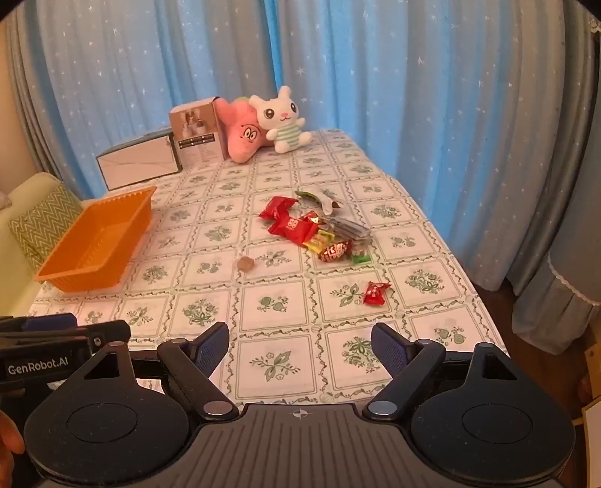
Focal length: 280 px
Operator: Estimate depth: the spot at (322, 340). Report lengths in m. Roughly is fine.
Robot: 0.31
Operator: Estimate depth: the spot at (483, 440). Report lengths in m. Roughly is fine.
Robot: 0.04
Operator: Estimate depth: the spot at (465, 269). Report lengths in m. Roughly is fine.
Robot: 1.28
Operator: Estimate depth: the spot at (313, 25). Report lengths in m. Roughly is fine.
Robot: 0.65
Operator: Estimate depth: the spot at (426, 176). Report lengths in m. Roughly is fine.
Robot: 0.96
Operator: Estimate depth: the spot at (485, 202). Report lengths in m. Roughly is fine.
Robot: 1.02
